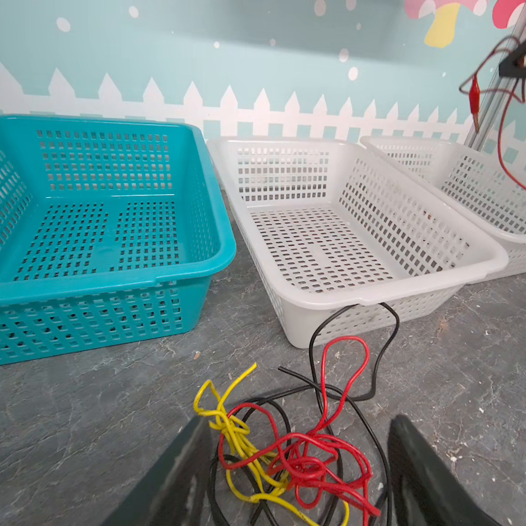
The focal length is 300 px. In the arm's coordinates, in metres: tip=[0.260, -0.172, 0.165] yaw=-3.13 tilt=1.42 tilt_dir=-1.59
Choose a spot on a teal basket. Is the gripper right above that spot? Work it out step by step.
Teal basket: at (49, 239)
Where the gripper would land: below the picture
Gap right in the picture ≈ -0.289 m
Gap up in the picture ≈ 0.283 m
Picture right, in the arm's axes = (cos(yaw), sin(yaw)) = (cos(-3.13), sin(-3.13)) = (-1.000, -0.012)
Picture up, in the arm's axes = (-sin(yaw), cos(yaw)) = (0.012, -1.000)
Move = gap right · picture right + gap up · picture up = -0.289 · (-1.000, -0.012) + 0.283 · (0.012, -1.000) = (0.292, -0.280) m
New position = tip + move = (0.260, -0.172) + (0.292, -0.280) = (0.552, -0.452) m
Length of the move = √(0.292² + (-0.280)²) = 0.405 m
Lined up (within 0.02 m)? 0.405 ≥ 0.02, so no
